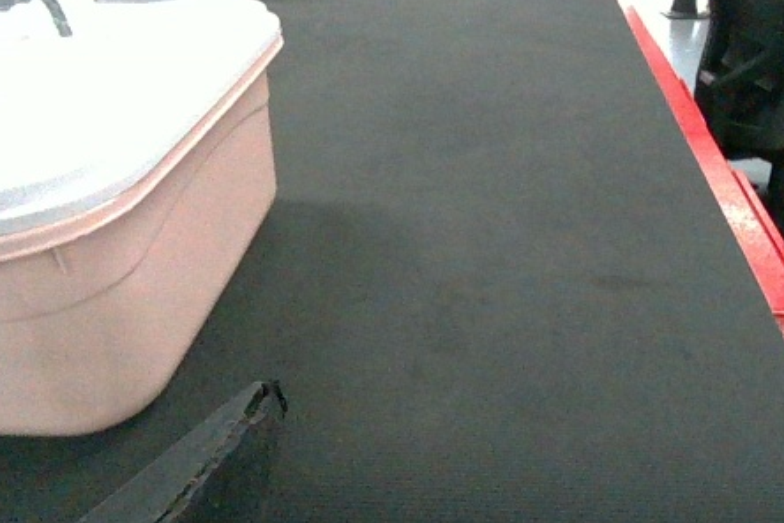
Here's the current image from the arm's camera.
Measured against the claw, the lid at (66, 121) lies left.
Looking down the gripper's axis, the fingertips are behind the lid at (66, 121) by 238 millimetres.
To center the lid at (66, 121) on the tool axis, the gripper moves 217 millimetres to the left and 47 millimetres down.
